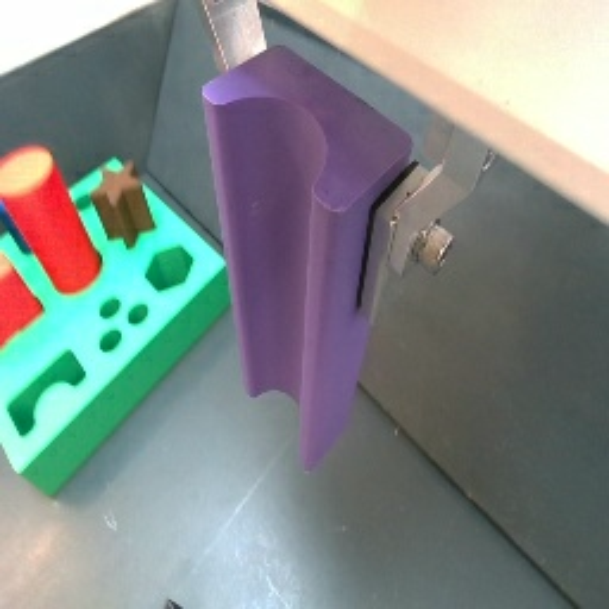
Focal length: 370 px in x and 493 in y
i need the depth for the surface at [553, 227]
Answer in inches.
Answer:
Approximately 11.1 in.
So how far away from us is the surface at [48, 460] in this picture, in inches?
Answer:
Its depth is about 12.6 in.
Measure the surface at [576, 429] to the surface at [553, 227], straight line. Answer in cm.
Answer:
Straight line: 11.6 cm.
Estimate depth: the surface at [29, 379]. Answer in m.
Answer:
About 0.341 m from the camera.
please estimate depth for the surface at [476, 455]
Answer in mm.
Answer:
I'd estimate 315 mm.
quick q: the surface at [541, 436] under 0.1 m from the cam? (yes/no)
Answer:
no
